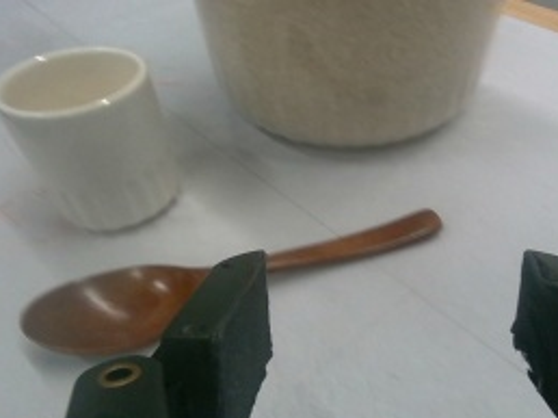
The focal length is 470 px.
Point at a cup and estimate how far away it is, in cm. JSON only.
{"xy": [94, 170], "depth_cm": 20.5}
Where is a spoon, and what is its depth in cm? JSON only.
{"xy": [104, 315], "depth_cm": 18.8}
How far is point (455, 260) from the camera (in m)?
0.224
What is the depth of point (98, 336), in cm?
18.4
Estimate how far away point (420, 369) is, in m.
0.187
